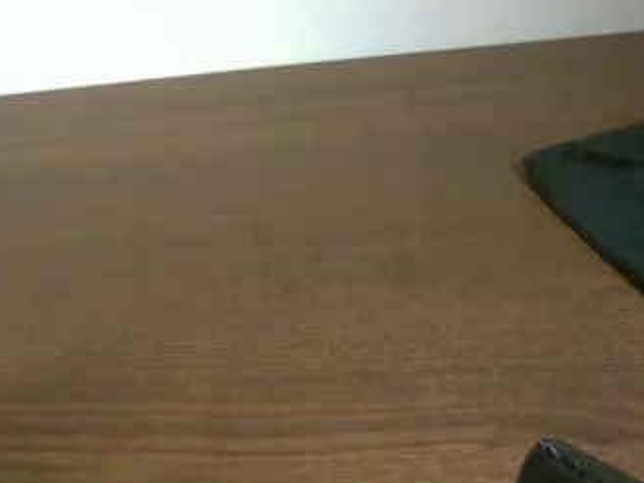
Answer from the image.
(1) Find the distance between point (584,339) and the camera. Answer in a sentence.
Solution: From where the picture was taken, point (584,339) is about 332 mm away.
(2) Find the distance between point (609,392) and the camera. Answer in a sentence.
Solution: From where the picture was taken, point (609,392) is about 306 mm away.
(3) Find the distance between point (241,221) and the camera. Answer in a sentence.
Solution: From where the picture was taken, point (241,221) is about 417 mm away.
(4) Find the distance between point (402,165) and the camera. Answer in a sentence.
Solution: From where the picture was taken, point (402,165) is about 466 mm away.
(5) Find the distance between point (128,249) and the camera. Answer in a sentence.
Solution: From where the picture was taken, point (128,249) is about 397 mm away.
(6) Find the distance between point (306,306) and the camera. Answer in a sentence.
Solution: From where the picture was taken, point (306,306) is about 353 mm away.
